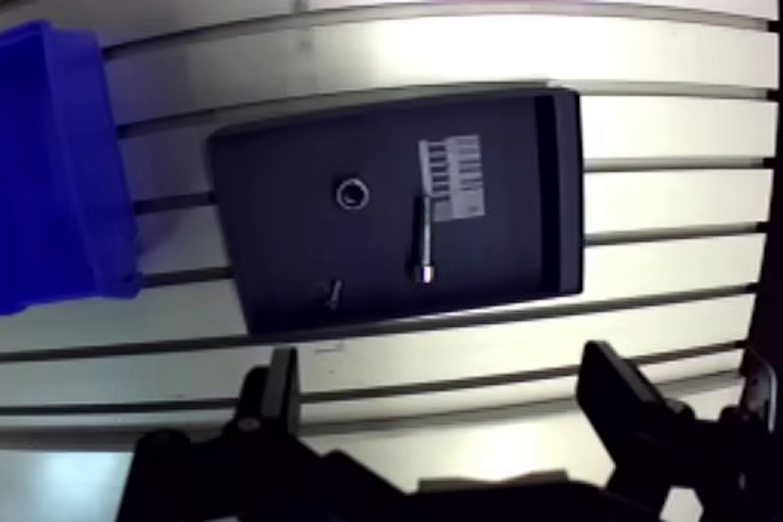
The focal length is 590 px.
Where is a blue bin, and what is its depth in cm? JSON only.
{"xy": [17, 166], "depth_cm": 33.6}
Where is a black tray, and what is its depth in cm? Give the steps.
Pixel: (520, 229)
Edges: (223, 238), (581, 180)
Apparent size = sqrt((581 - 223)^2 + (238 - 180)^2) = 363 px
Physical size: about 21.1 cm
Depth = focal length * physical size / apparent size = 590 * 21.1 / 363 = 34.3 cm
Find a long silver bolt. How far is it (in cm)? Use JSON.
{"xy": [423, 244], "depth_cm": 34.4}
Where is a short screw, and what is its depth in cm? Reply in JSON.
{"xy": [333, 292], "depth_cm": 36.2}
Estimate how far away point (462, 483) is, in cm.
43.1
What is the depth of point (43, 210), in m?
0.35
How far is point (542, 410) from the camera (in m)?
0.41
